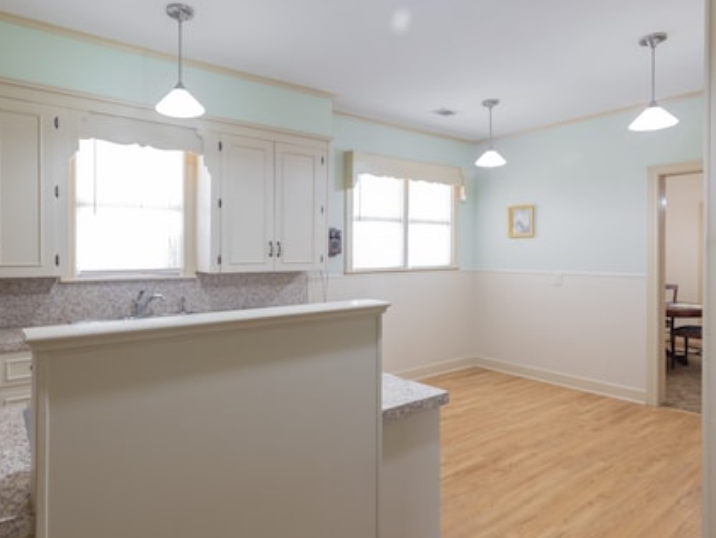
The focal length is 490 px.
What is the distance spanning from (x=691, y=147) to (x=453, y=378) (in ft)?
9.83

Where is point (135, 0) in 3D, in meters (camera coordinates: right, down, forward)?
(-1.20, -1.43, 2.60)

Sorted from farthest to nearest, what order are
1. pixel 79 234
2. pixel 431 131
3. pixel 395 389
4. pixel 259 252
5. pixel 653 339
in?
pixel 431 131, pixel 653 339, pixel 259 252, pixel 79 234, pixel 395 389

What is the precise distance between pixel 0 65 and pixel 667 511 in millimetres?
4362

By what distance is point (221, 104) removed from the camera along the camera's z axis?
137 inches

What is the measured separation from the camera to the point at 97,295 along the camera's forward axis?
10.2 ft

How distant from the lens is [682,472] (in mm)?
3125

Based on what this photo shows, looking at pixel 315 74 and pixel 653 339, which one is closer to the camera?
pixel 315 74

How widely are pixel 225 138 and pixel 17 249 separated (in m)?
1.50

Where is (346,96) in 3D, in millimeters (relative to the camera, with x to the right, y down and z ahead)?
(-114, -1466, 4229)

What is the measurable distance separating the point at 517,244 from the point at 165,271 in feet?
12.4

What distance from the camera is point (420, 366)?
529cm

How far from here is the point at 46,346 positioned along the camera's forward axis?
0.79 m

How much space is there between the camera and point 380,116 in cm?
488

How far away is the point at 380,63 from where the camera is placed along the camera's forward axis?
354cm

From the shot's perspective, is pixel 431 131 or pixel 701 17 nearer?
pixel 701 17

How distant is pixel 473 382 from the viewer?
5.20 meters

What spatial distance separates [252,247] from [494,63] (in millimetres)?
2159

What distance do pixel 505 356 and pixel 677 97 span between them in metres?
2.92

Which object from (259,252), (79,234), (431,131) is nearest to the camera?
(79,234)

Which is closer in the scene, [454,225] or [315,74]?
[315,74]

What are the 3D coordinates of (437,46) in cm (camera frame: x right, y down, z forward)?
(51, -143, 326)

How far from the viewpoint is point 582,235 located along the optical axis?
16.4 ft
